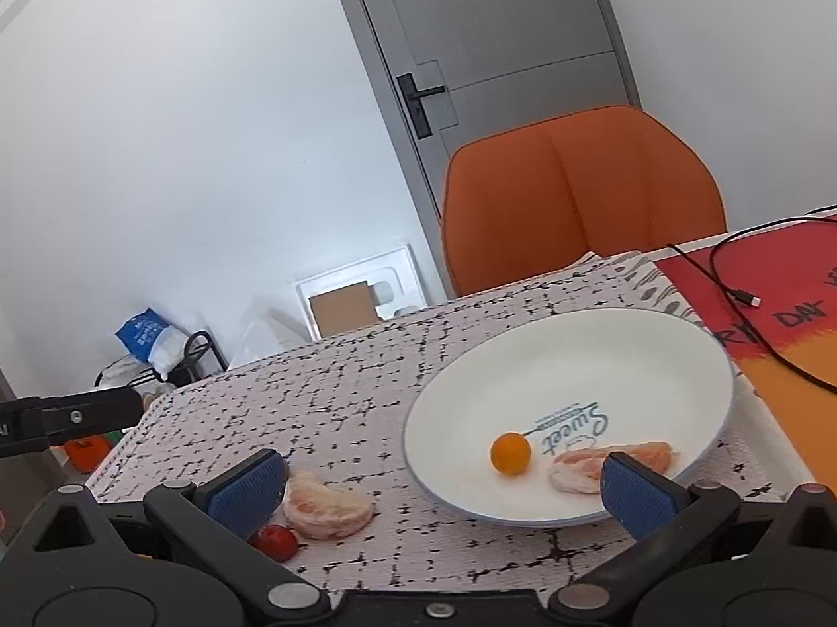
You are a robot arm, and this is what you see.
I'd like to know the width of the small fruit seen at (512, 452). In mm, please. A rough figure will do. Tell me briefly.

roughly 24 mm

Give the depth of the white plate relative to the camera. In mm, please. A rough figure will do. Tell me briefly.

It's 341 mm away.

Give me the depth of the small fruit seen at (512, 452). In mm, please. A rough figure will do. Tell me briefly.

Looks like 283 mm.

